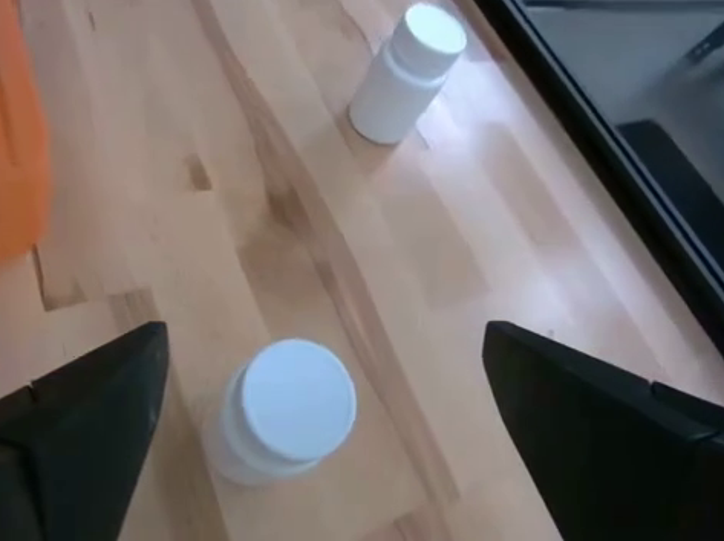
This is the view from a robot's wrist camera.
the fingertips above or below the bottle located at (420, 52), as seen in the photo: Below.
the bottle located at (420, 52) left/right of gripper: Right.
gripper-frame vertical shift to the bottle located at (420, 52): Up: 3 inches.
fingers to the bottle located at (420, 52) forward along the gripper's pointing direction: 7 inches.
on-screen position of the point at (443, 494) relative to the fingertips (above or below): Below.
